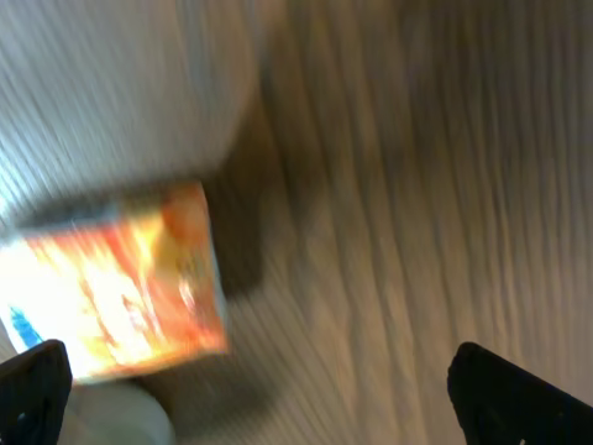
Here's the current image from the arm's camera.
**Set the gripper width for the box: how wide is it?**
About 7.2 cm, judging by the image.

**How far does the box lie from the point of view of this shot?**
Roughly 12.6 cm.

